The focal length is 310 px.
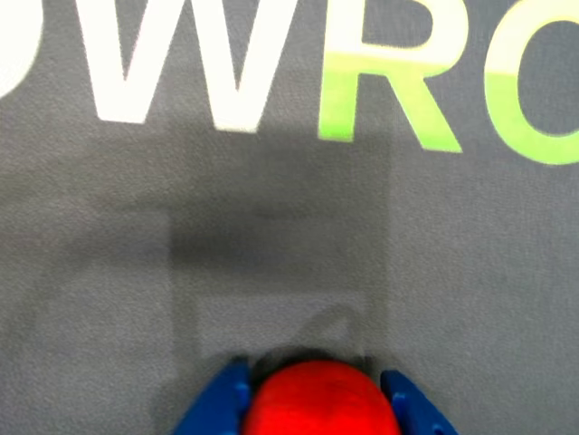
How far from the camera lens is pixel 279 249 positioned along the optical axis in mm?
78

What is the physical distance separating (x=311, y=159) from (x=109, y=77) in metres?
0.050

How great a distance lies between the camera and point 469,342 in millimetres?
83

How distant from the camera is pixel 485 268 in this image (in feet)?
0.270

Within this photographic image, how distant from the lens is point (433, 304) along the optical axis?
3.22 inches

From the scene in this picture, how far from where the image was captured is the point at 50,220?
0.073 meters

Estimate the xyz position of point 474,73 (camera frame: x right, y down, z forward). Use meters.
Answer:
(0.047, -0.037, 0.079)

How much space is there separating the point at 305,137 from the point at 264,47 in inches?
0.89

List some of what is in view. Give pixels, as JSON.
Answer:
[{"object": "red ball", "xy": [312, 404]}]

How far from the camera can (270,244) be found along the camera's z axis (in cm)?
7.7

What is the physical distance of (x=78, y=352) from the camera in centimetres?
7.6

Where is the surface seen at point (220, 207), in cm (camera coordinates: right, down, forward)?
(-1.6, -0.4, 7.6)

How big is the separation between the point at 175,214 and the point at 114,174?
0.65 inches

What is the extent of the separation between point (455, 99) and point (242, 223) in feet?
0.202

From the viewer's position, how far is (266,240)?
0.077m
